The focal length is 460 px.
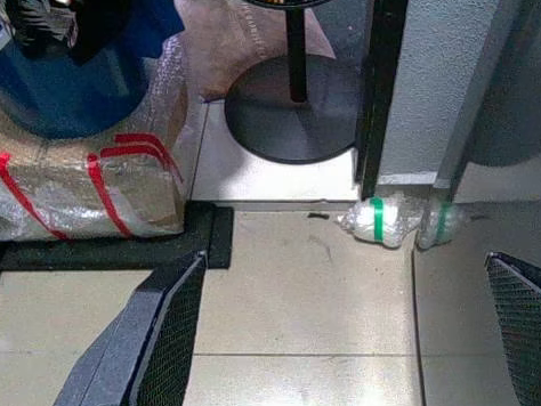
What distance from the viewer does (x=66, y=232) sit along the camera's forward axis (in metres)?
0.849

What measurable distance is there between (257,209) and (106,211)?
28.7 cm

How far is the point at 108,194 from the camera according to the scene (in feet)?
2.557

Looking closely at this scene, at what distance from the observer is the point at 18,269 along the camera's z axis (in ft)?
2.969

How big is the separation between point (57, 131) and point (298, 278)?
47.1 cm

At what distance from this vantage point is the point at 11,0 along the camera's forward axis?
0.429 meters

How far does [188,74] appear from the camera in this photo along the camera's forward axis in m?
0.988

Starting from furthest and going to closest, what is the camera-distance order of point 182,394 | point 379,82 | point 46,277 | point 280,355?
point 46,277 > point 280,355 > point 379,82 > point 182,394

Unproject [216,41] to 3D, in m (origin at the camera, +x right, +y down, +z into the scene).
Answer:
(-0.134, -0.405, 1.164)

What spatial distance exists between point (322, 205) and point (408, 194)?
0.168m

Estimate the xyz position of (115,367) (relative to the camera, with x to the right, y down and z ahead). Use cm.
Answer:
(-2.4, 2.6, 7.3)

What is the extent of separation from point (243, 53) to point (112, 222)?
548mm

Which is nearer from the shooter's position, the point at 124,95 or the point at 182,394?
the point at 182,394

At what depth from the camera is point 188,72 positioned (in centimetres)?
99.8

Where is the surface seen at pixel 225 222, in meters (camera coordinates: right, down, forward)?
(-0.088, 0.040, 0.916)

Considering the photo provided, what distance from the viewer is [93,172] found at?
73.8cm

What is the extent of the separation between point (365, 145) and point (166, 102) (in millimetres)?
353

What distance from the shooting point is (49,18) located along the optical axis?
0.445 meters

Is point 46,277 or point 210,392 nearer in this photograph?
point 210,392

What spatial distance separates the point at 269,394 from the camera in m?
0.741

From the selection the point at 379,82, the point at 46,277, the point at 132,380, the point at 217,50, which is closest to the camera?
the point at 132,380

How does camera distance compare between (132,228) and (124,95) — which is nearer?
(124,95)

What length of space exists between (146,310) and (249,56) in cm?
111.0
